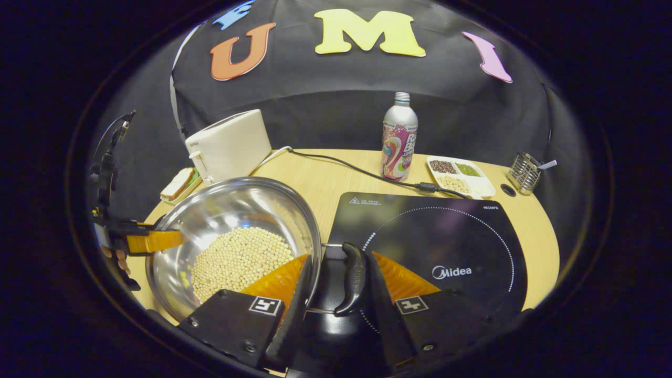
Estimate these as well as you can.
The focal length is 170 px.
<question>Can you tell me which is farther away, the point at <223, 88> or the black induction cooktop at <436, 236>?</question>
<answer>The point at <223, 88></answer>
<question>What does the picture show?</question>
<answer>A fisheye view shows a light wooden table with a metal bowl of pale beans, a black cooktop, a colorful bottle, a white appliance and a divided tray, in front of a black backdrop with colorful letters.</answer>
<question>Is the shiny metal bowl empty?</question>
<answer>No, it holds many small, round, pale yellow pieces that look like beans.</answer>
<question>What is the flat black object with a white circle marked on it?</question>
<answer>It is an induction cooktop.</answer>
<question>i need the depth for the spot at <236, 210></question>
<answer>23.9 centimeters</answer>
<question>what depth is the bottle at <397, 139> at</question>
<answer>29.0 centimeters</answer>
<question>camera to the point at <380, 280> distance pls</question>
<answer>9.7 centimeters</answer>
